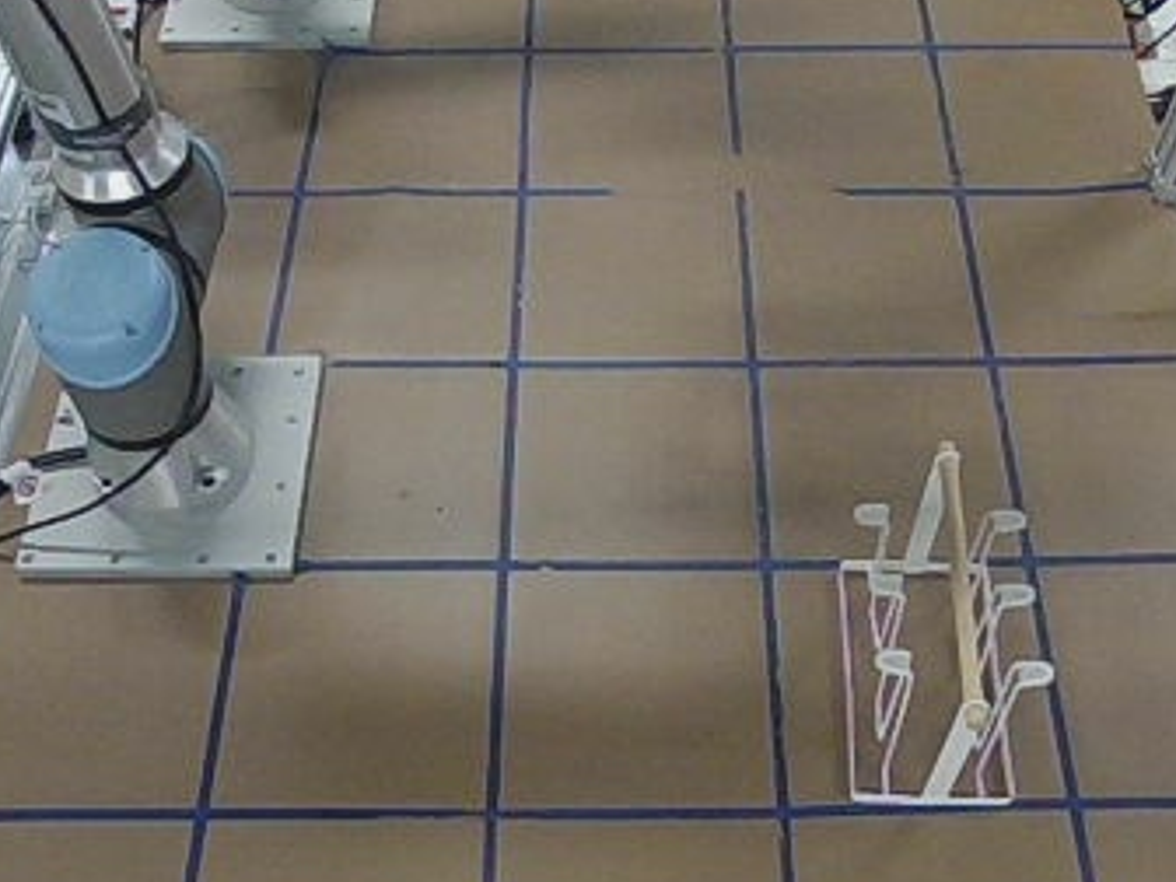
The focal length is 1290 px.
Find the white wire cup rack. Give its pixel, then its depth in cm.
(932, 684), 111.5 cm
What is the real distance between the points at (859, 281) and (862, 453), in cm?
22.4
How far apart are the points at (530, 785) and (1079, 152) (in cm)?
96.3
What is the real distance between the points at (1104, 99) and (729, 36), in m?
0.444
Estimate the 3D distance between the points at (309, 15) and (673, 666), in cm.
97.8
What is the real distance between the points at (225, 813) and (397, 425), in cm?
41.8
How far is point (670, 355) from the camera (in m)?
1.308
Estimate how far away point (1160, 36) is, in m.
1.632
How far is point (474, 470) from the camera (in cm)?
123.3
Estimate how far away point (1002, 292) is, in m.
1.345
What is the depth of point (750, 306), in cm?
133.9
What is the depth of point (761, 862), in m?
1.040
